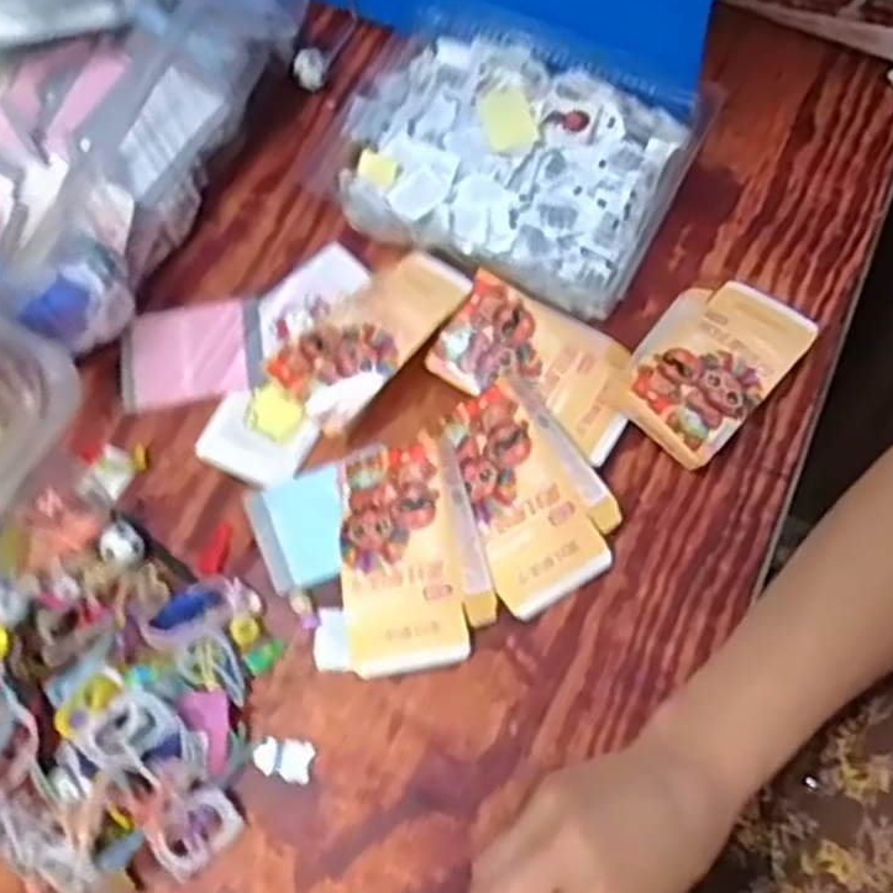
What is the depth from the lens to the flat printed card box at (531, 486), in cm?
54.5
